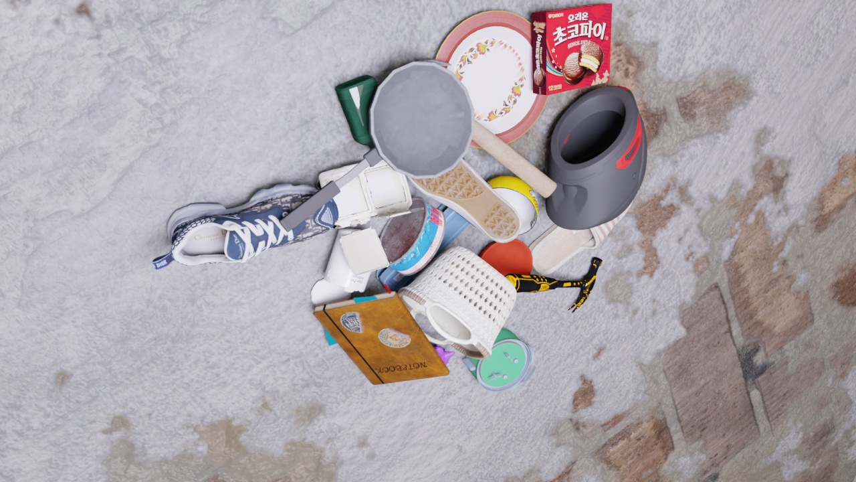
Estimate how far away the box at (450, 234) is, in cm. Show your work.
Edge pixels: (384, 285), (458, 214)
Physical span across the line of sight ≈ 19.1 cm
Span in pixels = √((458 - 384)² + (285 - 214)²) = 103 px
Focal length ≈ 610 px
Distance from the camera = focal length · physical span / span in pixels = 610 · 19.1 / 103 = 113.1 cm
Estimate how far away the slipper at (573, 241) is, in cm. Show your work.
Edge pixels: (532, 264), (629, 208)
Physical span across the line of sight ≈ 22.3 cm
Span in pixels = √((629 - 532)² + (264 - 208)²) = 112 px
Distance from the camera = focal length · physical span / span in pixels = 610 · 22.3 / 112 = 121.5 cm
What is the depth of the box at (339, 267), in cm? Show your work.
Edge pixels: (356, 229), (320, 305)
Physical span across the line of sight ≈ 14.6 cm
Span in pixels = √((356 - 320)² + (305 - 229)²) = 84 px
Distance from the camera = focal length · physical span / span in pixels = 610 · 14.6 / 84 = 106.0 cm
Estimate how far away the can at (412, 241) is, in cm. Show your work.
Edge pixels: (431, 205), (390, 268)
Physical span across the line of sight ≈ 12.9 cm
Span in pixels = √((431 - 390)² + (268 - 205)²) = 75 px
Distance from the camera = focal length · physical span / span in pixels = 610 · 12.9 / 75 = 104.9 cm
